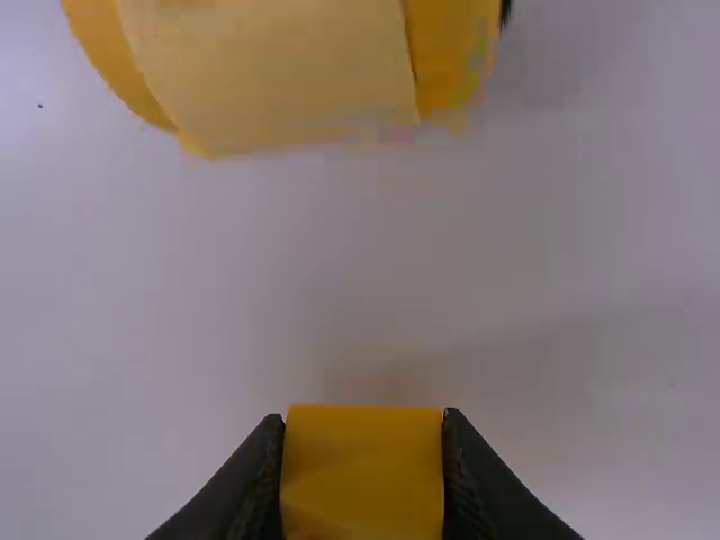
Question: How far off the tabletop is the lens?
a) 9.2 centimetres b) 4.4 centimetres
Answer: a) 9.2 centimetres

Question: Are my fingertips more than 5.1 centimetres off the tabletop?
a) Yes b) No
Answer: b) No

